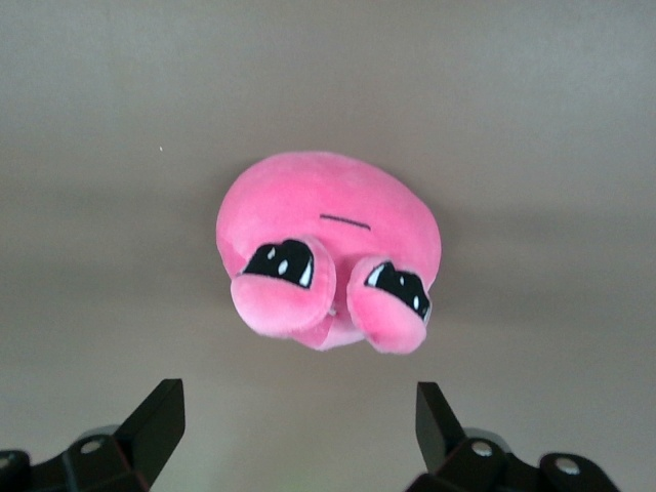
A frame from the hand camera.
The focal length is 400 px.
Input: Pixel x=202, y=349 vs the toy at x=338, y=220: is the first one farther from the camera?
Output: yes
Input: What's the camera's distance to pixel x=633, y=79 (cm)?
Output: 35.5 centimetres
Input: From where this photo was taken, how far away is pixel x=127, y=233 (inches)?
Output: 16.0 inches
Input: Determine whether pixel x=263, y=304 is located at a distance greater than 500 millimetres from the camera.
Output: no
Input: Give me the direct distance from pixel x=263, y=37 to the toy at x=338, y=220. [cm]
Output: 20.0 centimetres
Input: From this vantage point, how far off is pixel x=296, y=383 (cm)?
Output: 46.1 centimetres
